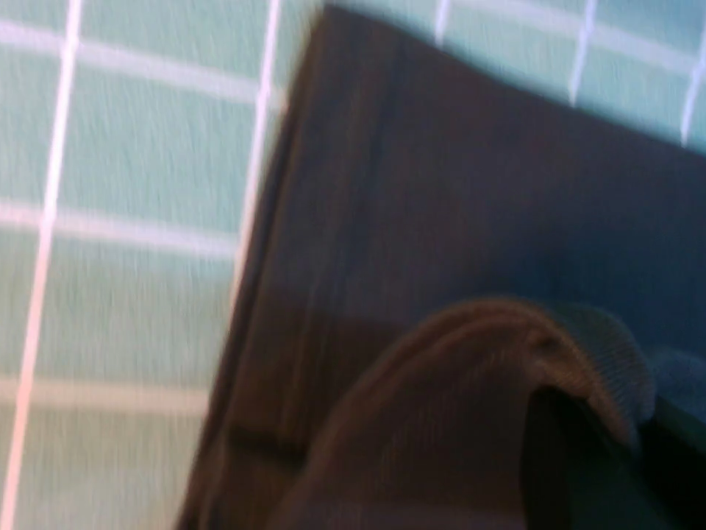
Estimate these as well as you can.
Query: Of the point at 579,414 and the point at 408,189, which sits deeper in the scene?
(A) the point at 408,189
(B) the point at 579,414
Result: (A) the point at 408,189
Query: What distance separates the point at 408,189 from the point at 312,144?
(A) 2.8 centimeters
(B) 0.8 centimeters
(C) 1.5 centimeters
(D) 0.4 centimeters
Result: (A) 2.8 centimeters
Query: Would you say the point at 247,461 sits under 30 centimeters away from the camera?
(A) No
(B) Yes
Result: (B) Yes
Query: Work out how far the point at 81,271 is from the camera's viewpoint.
(A) 15.6 centimeters
(B) 33.4 centimeters
Result: (A) 15.6 centimeters
Query: What depth does the camera see the point at 312,144 at?
(A) 16.9 centimeters
(B) 9.4 centimeters
Result: (A) 16.9 centimeters
